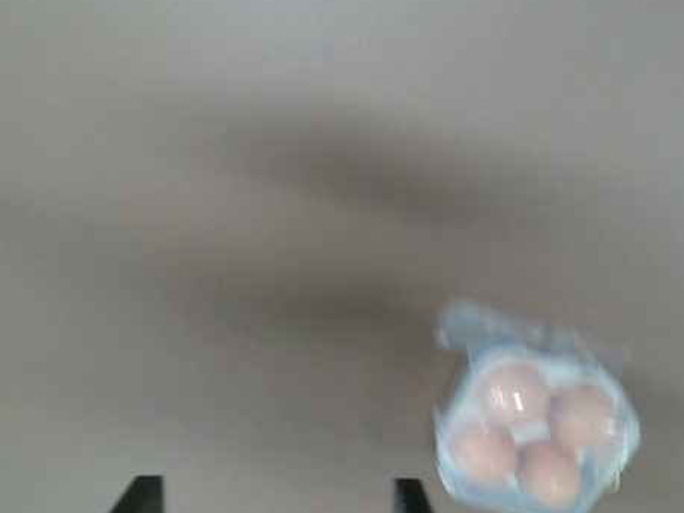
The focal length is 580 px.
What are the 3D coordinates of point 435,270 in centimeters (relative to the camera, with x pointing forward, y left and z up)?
(36.9, -5.9, -0.9)

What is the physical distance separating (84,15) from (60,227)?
0.124m

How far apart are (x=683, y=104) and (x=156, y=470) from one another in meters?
0.421

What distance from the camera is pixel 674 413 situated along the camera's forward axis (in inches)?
16.26

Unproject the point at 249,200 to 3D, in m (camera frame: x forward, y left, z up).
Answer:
(0.350, 0.056, 0.034)

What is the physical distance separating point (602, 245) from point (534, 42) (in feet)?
0.427

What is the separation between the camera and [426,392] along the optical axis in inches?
15.89

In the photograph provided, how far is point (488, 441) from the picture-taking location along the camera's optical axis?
0.360 m

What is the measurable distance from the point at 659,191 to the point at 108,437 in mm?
402

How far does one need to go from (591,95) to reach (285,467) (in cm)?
32.0

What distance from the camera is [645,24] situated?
32.0cm

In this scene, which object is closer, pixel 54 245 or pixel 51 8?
pixel 51 8

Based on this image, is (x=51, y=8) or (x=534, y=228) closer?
(x=51, y=8)

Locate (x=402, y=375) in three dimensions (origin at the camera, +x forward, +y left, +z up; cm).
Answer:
(39.8, -4.1, -8.2)

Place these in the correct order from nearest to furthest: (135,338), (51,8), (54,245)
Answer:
1. (51,8)
2. (54,245)
3. (135,338)

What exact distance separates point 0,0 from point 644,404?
0.472 metres

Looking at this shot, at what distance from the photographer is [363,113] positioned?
332mm

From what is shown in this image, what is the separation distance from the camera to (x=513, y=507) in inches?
16.08

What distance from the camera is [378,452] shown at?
42.2 centimetres

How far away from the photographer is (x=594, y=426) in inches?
13.69

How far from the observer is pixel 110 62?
1.046 feet

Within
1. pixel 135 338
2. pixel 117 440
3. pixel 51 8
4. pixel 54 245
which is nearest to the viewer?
pixel 51 8

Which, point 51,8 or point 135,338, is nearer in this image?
point 51,8
